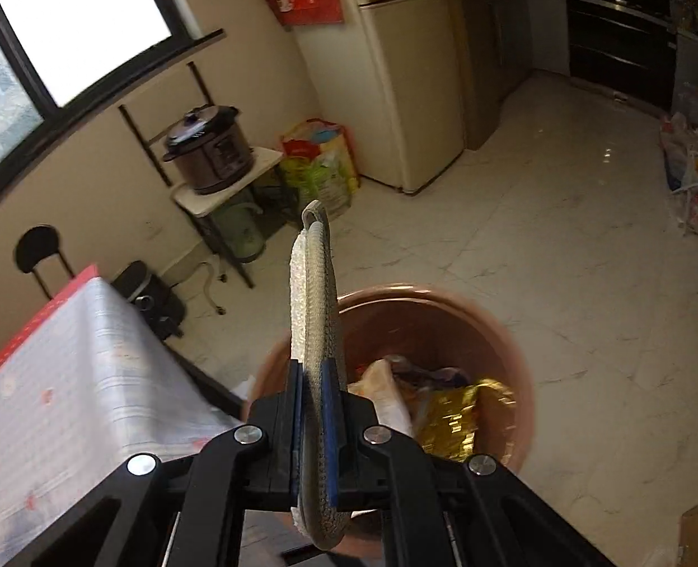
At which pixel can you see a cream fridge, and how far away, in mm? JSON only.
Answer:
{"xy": [399, 47], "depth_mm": 1025}

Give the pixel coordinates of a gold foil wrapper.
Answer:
(455, 411)

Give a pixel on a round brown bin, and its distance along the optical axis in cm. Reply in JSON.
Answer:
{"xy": [422, 293], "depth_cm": 33.2}

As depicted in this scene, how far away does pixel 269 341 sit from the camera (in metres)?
1.191

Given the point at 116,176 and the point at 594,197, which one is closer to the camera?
the point at 116,176

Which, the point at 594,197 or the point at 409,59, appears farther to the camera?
the point at 594,197

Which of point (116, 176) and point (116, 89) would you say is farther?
point (116, 176)

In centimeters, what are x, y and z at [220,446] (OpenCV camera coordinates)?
(-2.9, 3.9, 7.1)

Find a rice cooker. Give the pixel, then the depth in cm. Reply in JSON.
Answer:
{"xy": [210, 147], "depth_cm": 97.3}

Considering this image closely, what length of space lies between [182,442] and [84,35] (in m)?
1.542

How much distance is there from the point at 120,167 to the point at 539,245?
1660mm

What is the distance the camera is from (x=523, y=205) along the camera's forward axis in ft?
4.321

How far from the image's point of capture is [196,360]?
121.0 centimetres

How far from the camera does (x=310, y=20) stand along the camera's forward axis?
41.13 inches

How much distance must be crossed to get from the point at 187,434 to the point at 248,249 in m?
1.227

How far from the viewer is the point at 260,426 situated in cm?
8.4

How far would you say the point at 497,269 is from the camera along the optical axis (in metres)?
1.156

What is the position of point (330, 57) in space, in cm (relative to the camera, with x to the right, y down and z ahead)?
(-4.9, -90.4, 116.8)

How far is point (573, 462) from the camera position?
2.294 ft

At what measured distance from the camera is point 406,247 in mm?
1325

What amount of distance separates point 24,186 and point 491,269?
69.26 inches
